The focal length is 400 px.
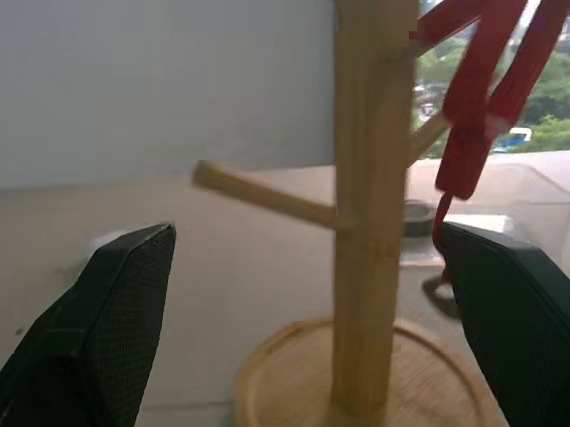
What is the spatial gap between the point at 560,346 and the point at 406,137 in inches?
4.19

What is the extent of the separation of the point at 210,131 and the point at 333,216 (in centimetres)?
63.5

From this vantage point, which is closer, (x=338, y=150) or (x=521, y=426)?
(x=521, y=426)

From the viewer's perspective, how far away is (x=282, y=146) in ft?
2.612

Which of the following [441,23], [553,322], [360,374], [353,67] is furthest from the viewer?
[360,374]

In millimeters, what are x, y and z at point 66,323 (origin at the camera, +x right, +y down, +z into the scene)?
(-34, 17, 60)

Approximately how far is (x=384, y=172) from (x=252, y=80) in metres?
0.646

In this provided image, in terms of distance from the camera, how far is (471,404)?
0.672 feet

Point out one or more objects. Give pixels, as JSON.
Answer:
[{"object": "red keychain", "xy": [482, 78]}]

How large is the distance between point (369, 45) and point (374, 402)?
17.2cm

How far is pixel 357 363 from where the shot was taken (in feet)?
0.675

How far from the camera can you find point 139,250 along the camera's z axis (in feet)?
0.256

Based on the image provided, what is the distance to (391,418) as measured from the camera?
0.200 m

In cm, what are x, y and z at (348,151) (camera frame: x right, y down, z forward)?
(2.6, -2.5, 16.3)

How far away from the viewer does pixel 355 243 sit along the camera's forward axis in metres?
0.180

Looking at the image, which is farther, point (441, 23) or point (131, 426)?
point (441, 23)

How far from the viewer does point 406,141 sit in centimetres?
15.7

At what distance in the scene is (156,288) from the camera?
8.6cm
